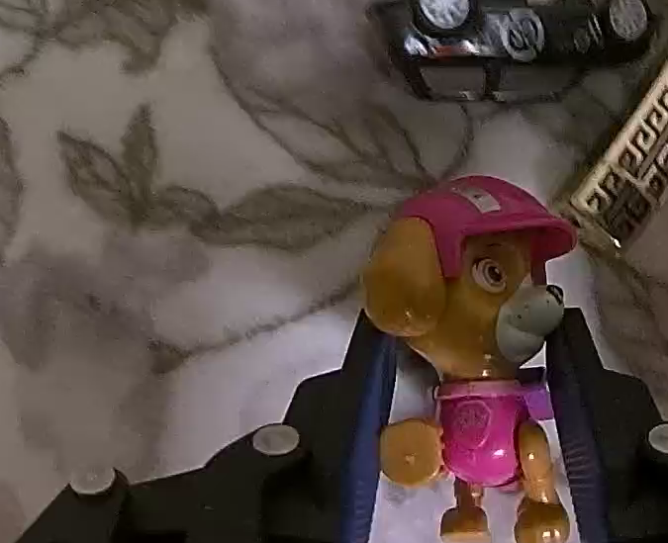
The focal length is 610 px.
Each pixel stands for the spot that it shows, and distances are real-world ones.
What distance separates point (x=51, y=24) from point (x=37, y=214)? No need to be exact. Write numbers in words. Five centimetres.
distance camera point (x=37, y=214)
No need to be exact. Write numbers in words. Fifteen centimetres.
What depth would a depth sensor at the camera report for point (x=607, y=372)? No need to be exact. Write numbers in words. Nine centimetres.
